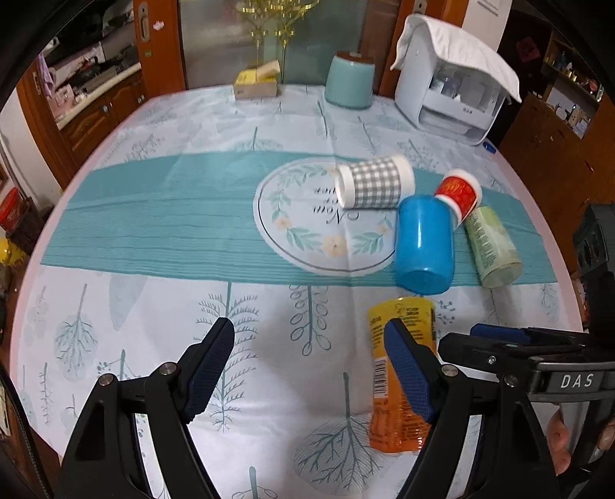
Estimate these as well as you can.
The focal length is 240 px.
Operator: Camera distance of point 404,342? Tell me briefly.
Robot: Estimated at 90 millimetres.
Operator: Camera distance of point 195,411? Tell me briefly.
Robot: Estimated at 64 millimetres.
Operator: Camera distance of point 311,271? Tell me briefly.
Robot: Estimated at 247 millimetres.
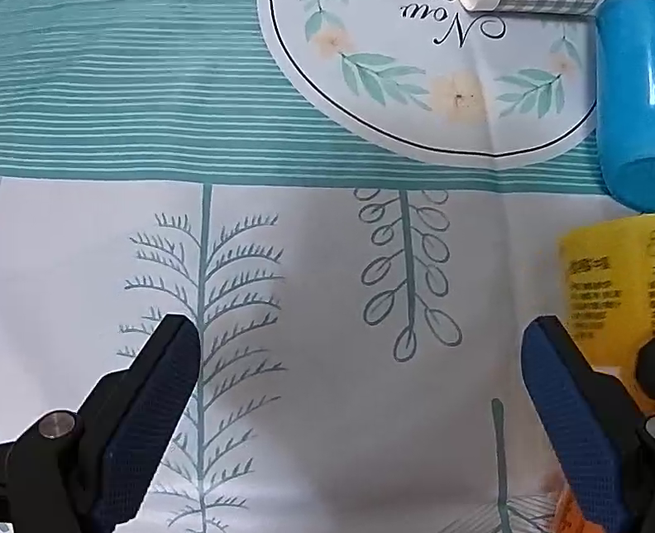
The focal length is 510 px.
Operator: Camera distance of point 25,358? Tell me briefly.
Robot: Estimated at 177 millimetres.
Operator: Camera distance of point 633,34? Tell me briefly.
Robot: Estimated at 185 millimetres.
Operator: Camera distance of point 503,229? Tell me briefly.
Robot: Estimated at 206 millimetres.
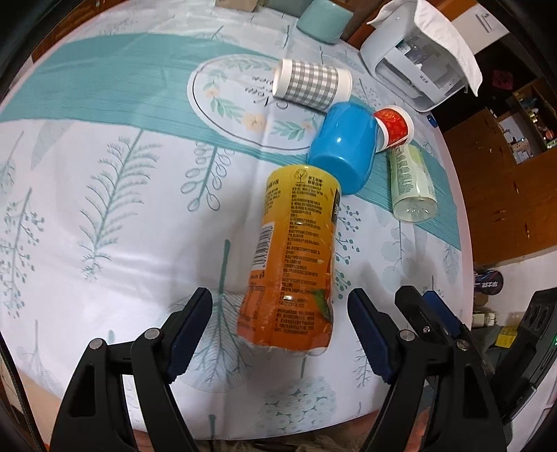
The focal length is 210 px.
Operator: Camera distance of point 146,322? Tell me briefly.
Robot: Estimated at 131 millimetres.
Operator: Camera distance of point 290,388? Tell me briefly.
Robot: Estimated at 160 millimetres.
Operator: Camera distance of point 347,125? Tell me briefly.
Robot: Estimated at 190 millimetres.
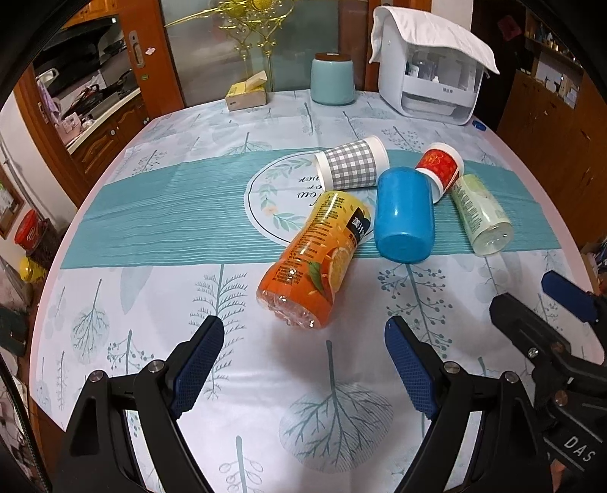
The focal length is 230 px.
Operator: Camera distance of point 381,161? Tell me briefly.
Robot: Estimated at 258 millimetres.
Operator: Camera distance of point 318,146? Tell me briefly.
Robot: Estimated at 379 millimetres.
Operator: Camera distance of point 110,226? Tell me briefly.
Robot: Estimated at 305 millimetres.
